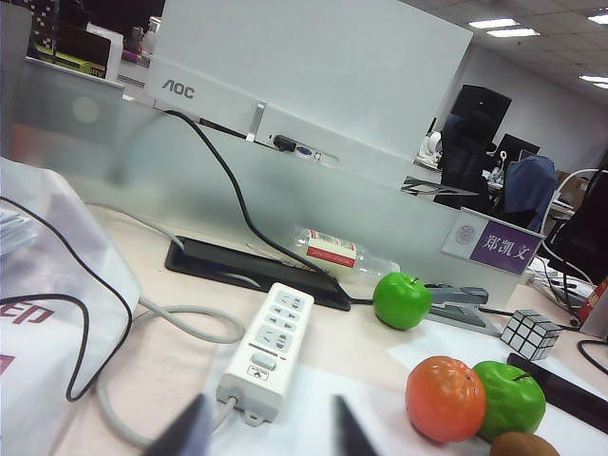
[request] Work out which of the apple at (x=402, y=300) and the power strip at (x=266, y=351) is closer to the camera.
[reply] power strip
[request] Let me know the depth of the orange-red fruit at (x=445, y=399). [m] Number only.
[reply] 0.396
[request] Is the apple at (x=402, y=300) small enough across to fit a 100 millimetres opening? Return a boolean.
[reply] True
